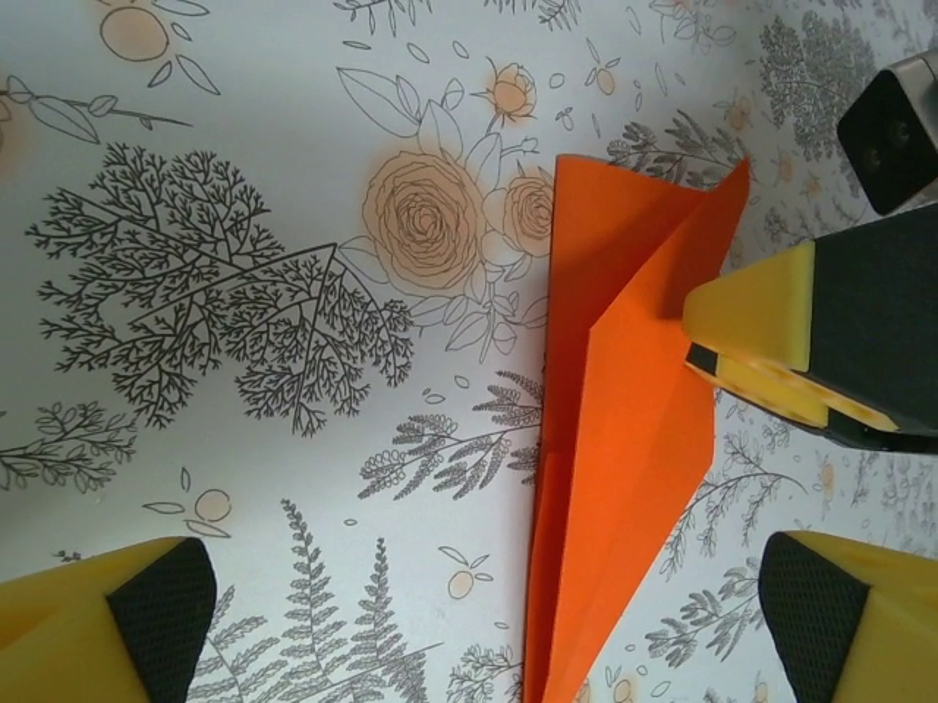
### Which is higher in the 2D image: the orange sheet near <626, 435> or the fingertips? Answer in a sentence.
The orange sheet near <626, 435> is higher in the 2D image.

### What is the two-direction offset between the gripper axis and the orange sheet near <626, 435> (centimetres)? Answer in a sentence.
It's 4.7 centimetres right and 3.2 centimetres down.

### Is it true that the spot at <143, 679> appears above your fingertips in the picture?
No.

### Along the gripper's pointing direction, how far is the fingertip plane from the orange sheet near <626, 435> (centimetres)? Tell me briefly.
Roughly 8.4 centimetres.

